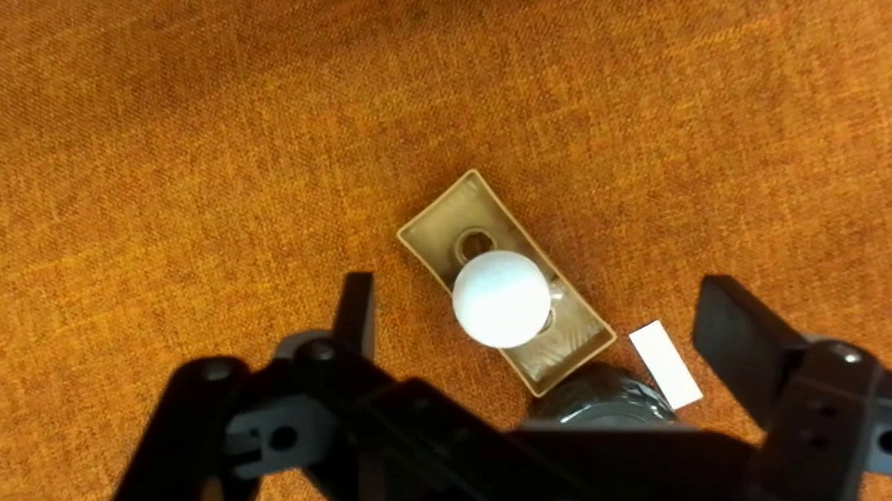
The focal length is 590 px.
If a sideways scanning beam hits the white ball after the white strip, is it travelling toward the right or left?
Left
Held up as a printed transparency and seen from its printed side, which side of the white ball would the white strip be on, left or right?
Right
